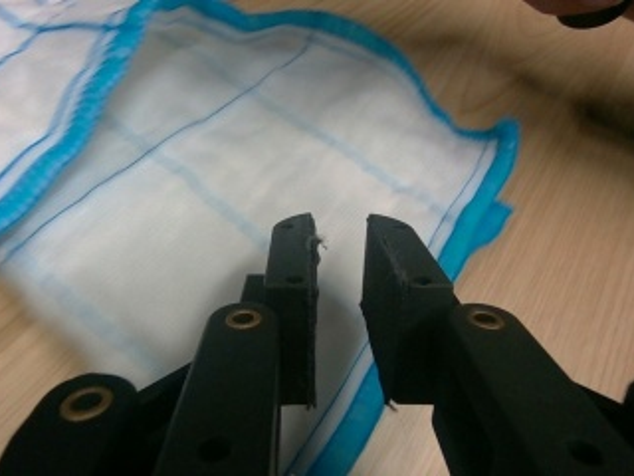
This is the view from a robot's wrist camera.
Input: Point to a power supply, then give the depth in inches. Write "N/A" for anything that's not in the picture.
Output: N/A
Input: What's the distance to point 232,129 from the camera position? Tell me briefly.
Output: Point 232,129 is at a depth of 6.1 in.
Input: Give a pixel on any cloth, and its distance along the optical axis in inches. Write "N/A" for anything that's not in the picture.
Output: 207,187, 5.5 in
